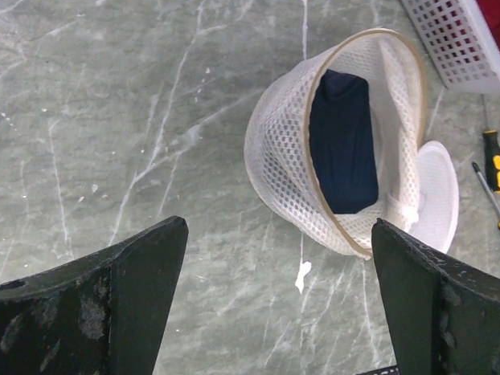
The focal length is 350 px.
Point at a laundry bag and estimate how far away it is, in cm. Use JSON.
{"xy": [376, 55], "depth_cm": 27.0}
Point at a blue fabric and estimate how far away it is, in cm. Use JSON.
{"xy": [341, 133], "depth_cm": 33.3}
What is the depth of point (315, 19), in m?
0.37
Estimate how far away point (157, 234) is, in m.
0.12
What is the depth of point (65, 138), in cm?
27.9
